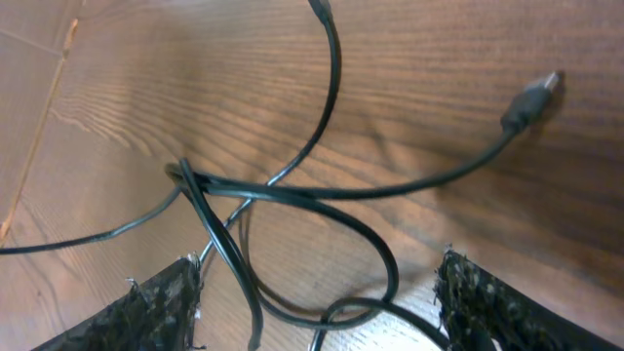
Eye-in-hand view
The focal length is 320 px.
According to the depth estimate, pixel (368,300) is 0.173 m from the camera.
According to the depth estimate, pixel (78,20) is 0.674 m from the camera.
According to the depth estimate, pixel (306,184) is 0.219 m from the camera.
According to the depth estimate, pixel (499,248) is 0.145 m from the camera.
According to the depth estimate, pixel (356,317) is 0.177 m from the camera.
